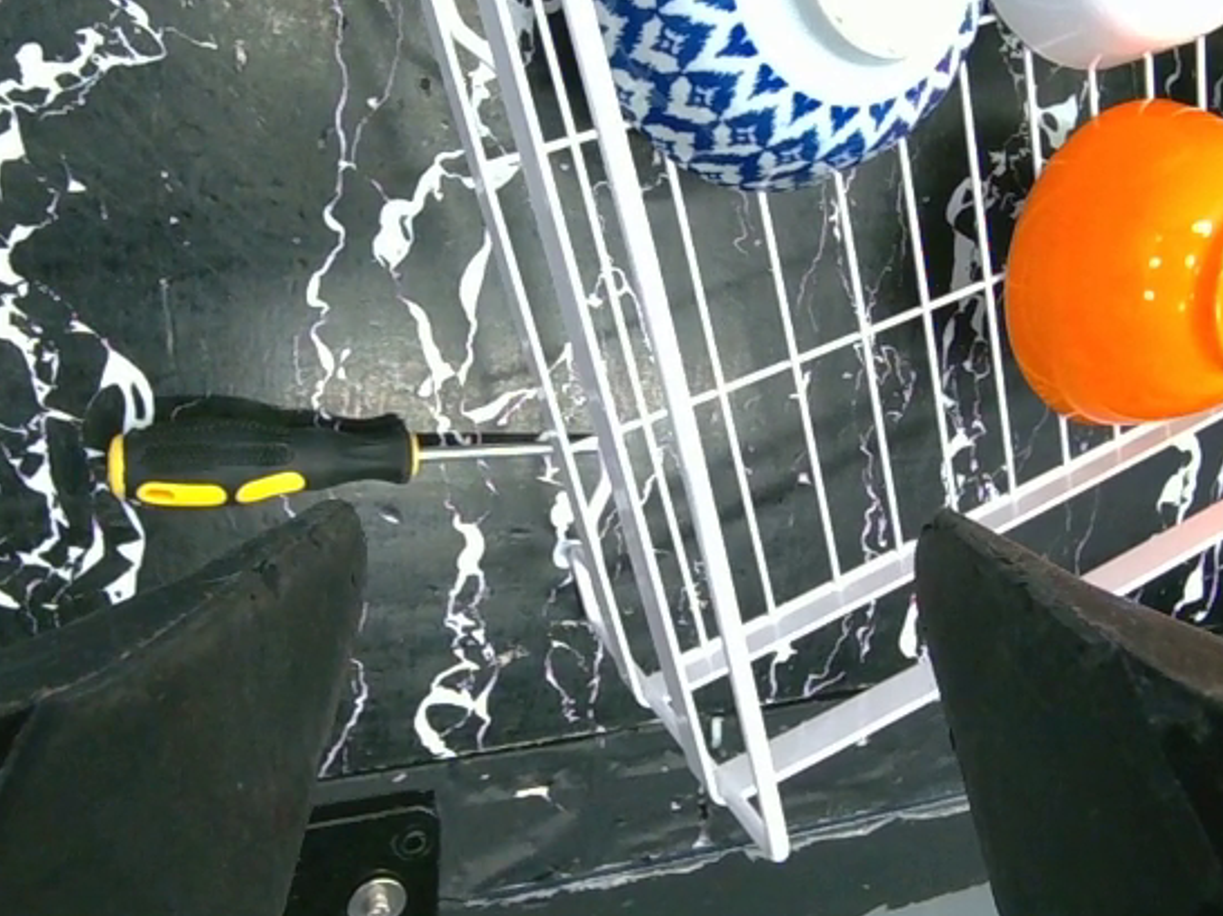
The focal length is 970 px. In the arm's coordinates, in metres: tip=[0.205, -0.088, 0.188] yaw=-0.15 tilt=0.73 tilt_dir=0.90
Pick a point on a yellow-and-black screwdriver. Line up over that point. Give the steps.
Yellow-and-black screwdriver: at (231, 451)
Spot straight below the gripper: (417, 329)
Offset right in the picture ≈ -0.057 m
Offset up in the picture ≈ -0.028 m
Picture right, in the arm's axes = (cos(yaw), sin(yaw)) = (cos(-0.15), sin(-0.15)) = (0.989, -0.149)
Picture up, in the arm's axes = (-sin(yaw), cos(yaw)) = (0.149, 0.989)
Move = offset right * picture right + offset up * picture up = -0.057 * (0.989, -0.149) + (-0.028) * (0.149, 0.989) = (-0.061, -0.019) m
New position = tip + move = (0.205, -0.088) + (-0.061, -0.019) = (0.144, -0.107) m
Length of the move = sqrt((-0.061)^2 + (-0.019)^2) = 0.064 m
Lined up already (within 0.02 m)? 0.064 >= 0.02, so no
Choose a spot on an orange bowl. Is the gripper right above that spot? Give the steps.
Orange bowl: at (1168, 269)
Spot straight below the gripper: (417, 329)
Offset right in the picture ≈ 0.211 m
Offset up in the picture ≈ 0.019 m
Picture right, in the arm's axes = (cos(yaw), sin(yaw)) = (cos(-0.15), sin(-0.15)) = (0.989, -0.149)
Picture up, in the arm's axes = (-sin(yaw), cos(yaw)) = (0.149, 0.989)
Move = offset right * picture right + offset up * picture up = 0.211 * (0.989, -0.149) + 0.019 * (0.149, 0.989) = (0.212, -0.013) m
New position = tip + move = (0.205, -0.088) + (0.212, -0.013) = (0.417, -0.101) m
Length of the move = sqrt(0.212^2 + (-0.013)^2) = 0.212 m
Lined up (within 0.02 m)? 0.212 >= 0.02, so no
